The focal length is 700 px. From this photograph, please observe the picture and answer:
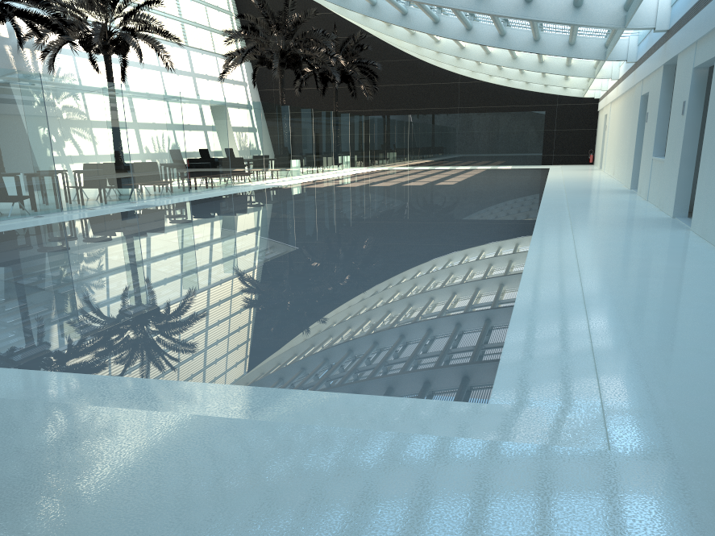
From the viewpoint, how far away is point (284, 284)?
7.02 metres

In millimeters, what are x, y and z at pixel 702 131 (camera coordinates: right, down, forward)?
(5923, -2284, 12758)

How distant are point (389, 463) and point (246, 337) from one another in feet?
7.97

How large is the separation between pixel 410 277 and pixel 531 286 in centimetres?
124

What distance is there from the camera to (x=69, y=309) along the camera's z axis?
19.8 feet

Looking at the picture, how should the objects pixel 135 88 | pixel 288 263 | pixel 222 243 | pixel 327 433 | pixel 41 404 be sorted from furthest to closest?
pixel 135 88, pixel 222 243, pixel 288 263, pixel 41 404, pixel 327 433

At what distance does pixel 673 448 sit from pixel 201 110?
2006 cm

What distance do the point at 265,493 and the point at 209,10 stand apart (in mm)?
39503

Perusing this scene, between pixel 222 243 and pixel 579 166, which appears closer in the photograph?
pixel 222 243

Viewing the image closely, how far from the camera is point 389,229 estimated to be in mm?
11528

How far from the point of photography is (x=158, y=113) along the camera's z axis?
751 inches

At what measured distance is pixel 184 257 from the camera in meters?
8.88

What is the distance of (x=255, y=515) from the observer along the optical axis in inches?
94.0

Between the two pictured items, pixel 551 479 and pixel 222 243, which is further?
pixel 222 243

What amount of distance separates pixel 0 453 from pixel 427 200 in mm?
14935

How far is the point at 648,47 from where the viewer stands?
17.9 m

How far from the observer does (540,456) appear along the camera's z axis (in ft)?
9.33

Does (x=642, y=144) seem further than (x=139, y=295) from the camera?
Yes

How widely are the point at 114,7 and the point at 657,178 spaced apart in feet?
58.3

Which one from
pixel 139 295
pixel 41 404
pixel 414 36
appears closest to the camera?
pixel 41 404

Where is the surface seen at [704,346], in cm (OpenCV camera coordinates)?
(220, 49, 445)

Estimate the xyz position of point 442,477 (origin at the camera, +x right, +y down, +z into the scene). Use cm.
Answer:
(33, 81, 266)

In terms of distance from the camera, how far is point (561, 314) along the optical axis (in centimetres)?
547
